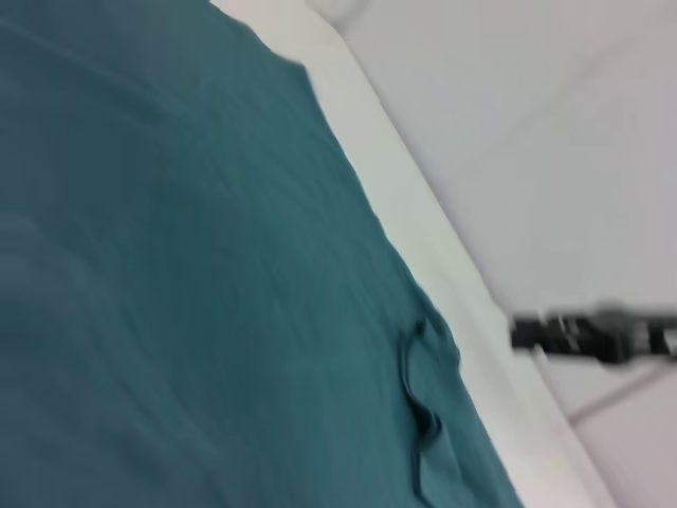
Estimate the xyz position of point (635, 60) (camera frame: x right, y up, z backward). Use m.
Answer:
(0.399, 0.260, -0.856)

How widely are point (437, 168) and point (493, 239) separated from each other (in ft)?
0.503

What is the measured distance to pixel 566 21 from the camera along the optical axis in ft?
3.031

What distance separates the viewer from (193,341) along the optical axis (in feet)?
1.095

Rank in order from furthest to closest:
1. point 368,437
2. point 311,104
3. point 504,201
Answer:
point 504,201, point 311,104, point 368,437

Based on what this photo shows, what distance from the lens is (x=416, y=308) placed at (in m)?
0.621

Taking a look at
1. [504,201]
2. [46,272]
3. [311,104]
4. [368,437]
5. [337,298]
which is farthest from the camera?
[504,201]

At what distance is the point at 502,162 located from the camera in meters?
0.949

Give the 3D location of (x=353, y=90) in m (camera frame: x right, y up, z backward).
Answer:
(0.034, 0.260, -1.001)

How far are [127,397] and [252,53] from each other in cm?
49.9

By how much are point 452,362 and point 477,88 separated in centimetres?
55.3

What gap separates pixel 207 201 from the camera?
434mm

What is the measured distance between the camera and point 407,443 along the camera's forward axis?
455 millimetres

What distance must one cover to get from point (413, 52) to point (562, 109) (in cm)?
29.1

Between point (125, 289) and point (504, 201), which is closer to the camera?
point (125, 289)

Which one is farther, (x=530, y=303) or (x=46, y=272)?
(x=530, y=303)

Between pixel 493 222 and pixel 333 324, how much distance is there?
0.538m

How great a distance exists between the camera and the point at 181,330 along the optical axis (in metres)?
0.332

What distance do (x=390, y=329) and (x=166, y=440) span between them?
0.296 metres

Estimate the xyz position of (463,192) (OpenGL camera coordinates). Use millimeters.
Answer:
(201, 101, -982)

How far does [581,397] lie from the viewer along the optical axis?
0.838m

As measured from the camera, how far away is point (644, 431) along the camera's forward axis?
2.590ft

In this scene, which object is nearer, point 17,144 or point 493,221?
point 17,144
